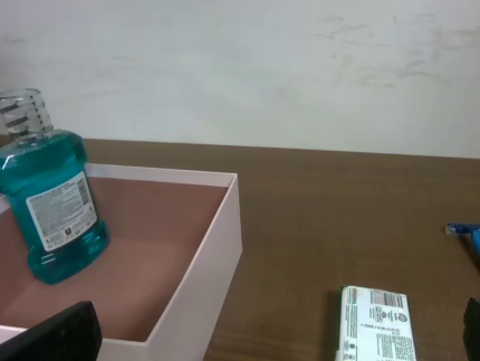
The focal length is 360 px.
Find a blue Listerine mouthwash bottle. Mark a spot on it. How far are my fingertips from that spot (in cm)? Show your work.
Where the fingertips would meet: pixel (271, 321), depth ≈ 9.5 cm
Blue Listerine mouthwash bottle: pixel (36, 167), depth ≈ 30.2 cm
Ahead = object depth − fingertip depth = 30.2 − 9.5 = 20.7 cm
Right of the fingertips ≈ -19.8 cm
Down from the fingertips ≈ -5.3 cm
Total distance = √(ahead² + right² + down²) = √(20.7² + (-19.8)² + (-5.3)²) = 29.1 cm
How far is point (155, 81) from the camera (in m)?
0.612
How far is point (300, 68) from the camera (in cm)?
57.6
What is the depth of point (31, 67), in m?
0.629
